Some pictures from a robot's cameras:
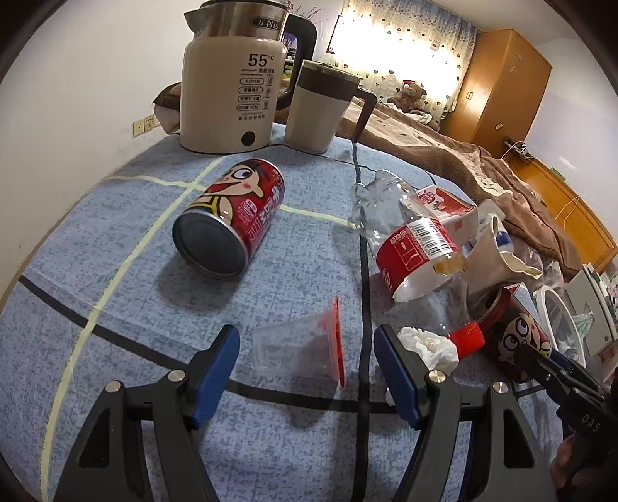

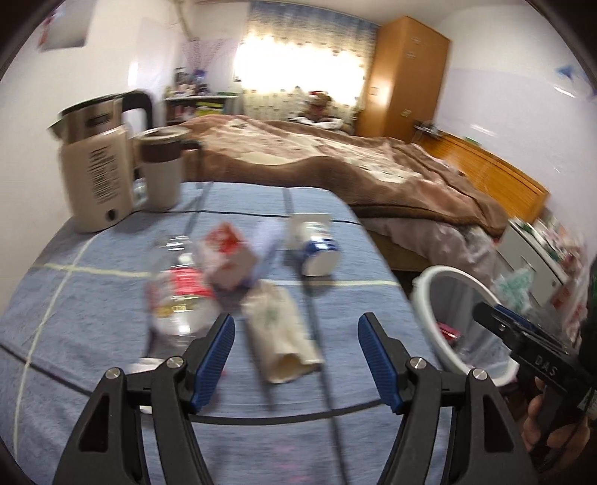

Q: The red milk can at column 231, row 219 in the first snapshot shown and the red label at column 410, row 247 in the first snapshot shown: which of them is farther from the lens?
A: red label
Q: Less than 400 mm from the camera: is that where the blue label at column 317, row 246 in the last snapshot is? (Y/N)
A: Y
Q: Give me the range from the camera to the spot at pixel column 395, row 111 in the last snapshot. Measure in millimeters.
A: 1659
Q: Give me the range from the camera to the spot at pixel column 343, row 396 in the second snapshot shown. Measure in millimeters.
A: 173
